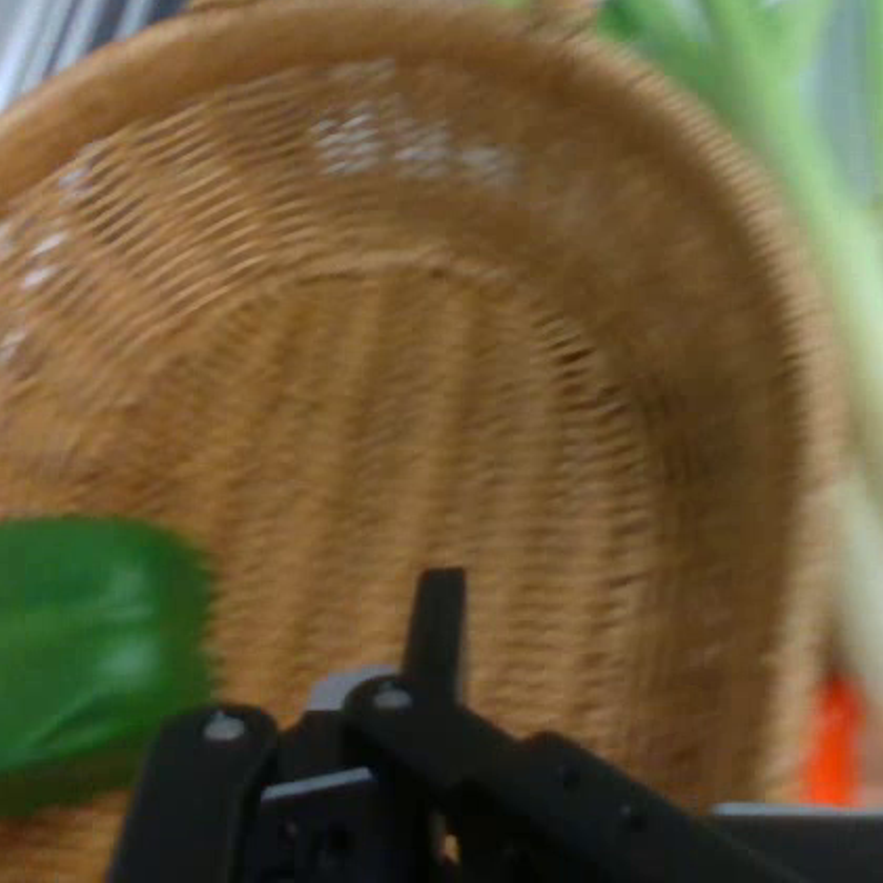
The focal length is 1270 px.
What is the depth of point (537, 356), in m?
0.368
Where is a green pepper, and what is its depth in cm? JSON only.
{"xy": [22, 661], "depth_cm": 29.6}
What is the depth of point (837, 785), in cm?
30.1
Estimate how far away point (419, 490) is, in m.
0.359
